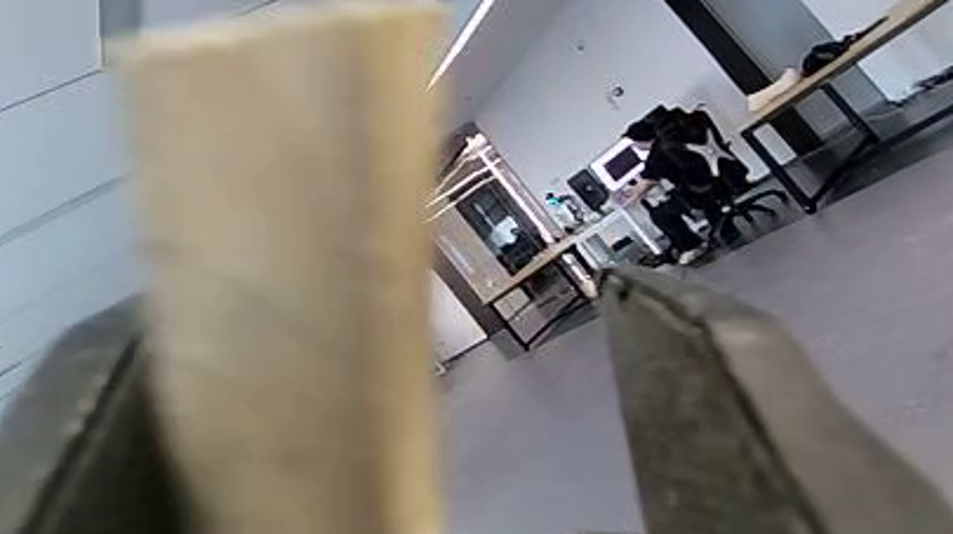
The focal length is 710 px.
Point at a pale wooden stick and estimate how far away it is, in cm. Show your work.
Position in the image: (283, 125)
Opposite edges: (154, 356), (429, 356)
Size in pixels = 429 - 154 = 275 px
Actual size ≈ 2.7 cm
Distance from the camera = focal length × actual size / size in pixels = 710 × 2.7 / 275 = 7.0 cm
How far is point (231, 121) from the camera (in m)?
0.07
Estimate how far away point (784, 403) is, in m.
0.06
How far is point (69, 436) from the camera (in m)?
0.07
